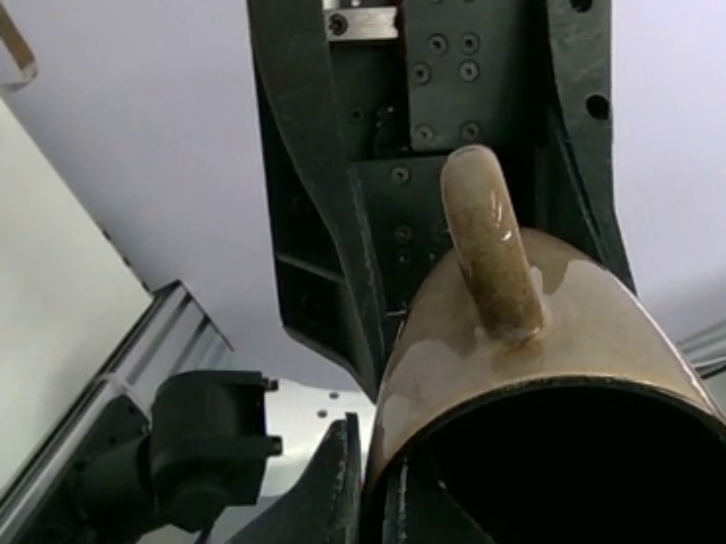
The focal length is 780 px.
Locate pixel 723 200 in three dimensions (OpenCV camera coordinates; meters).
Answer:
(0.337, -0.067, 0.708)

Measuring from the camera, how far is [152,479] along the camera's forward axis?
18.18 inches

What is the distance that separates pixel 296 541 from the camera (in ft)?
0.28

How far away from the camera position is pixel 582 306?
12.8 centimetres

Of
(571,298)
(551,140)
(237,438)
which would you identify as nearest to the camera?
(571,298)

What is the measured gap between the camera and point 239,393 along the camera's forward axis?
0.49m

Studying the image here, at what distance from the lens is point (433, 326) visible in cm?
13.6

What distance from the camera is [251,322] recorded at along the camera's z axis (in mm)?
806

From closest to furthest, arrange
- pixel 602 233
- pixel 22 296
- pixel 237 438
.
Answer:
pixel 602 233
pixel 237 438
pixel 22 296

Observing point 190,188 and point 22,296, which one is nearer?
point 22,296

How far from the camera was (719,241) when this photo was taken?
0.73 meters

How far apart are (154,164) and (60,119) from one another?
3.52 inches

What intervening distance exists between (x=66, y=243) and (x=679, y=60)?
0.54 metres

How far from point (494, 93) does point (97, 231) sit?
551 mm

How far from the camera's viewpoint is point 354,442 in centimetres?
13.0

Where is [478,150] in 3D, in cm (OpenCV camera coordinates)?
(1.7, -1.8, 11.7)

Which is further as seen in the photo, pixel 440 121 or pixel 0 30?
pixel 0 30

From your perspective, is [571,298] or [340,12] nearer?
[571,298]

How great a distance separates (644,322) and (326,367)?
27.51 inches

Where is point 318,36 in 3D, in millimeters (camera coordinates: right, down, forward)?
(-11, -63, 215)

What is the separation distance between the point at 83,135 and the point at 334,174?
1.933ft

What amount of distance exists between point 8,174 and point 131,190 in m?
0.13

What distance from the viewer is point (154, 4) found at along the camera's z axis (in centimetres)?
67.2
